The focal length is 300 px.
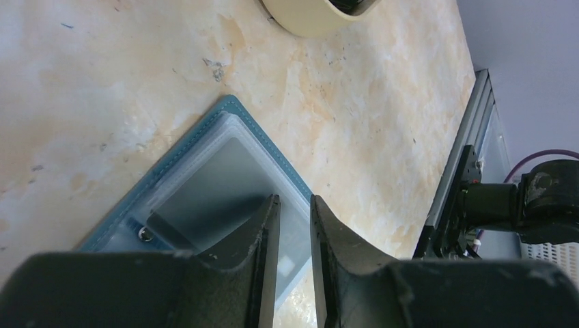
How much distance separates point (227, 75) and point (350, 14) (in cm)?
8.6

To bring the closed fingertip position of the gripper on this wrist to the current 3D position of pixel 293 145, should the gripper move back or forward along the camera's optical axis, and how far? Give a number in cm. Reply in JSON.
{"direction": "forward", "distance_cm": 4.7}

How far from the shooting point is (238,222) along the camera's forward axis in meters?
0.14

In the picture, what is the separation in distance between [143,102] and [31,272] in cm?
11.3

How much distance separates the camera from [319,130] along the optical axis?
0.22m

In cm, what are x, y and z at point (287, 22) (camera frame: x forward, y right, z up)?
(17.9, -0.4, 8.6)

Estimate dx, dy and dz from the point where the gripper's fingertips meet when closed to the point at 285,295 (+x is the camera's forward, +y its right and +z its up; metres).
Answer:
(0.017, -0.005, -0.055)

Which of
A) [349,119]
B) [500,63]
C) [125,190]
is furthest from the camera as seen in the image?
[500,63]

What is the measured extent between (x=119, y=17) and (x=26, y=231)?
3.61 inches

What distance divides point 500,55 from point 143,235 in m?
0.66

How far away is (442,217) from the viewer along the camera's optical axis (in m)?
0.37

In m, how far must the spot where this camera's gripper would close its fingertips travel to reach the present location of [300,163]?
0.05

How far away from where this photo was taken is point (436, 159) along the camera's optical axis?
0.37m

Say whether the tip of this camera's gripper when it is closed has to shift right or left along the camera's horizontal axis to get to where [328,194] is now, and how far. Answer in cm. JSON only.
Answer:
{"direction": "right", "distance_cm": 2.5}

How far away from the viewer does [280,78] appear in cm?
19.0

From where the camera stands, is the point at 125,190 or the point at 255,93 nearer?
the point at 125,190

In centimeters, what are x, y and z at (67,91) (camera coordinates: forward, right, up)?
(11.2, -8.7, 2.8)

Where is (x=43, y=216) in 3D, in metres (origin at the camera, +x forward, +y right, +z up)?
(0.105, -0.091, -0.019)

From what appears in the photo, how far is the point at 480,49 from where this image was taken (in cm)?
55.3

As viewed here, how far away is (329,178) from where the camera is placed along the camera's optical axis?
0.727 feet

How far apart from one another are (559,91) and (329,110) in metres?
0.56

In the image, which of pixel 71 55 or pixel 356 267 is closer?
pixel 356 267

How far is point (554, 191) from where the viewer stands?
31.0 cm

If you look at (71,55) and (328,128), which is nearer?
(71,55)

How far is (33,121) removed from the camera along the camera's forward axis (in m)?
0.10

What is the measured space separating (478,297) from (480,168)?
51.9 centimetres

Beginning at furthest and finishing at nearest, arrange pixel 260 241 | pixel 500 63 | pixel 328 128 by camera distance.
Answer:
pixel 500 63 > pixel 328 128 > pixel 260 241
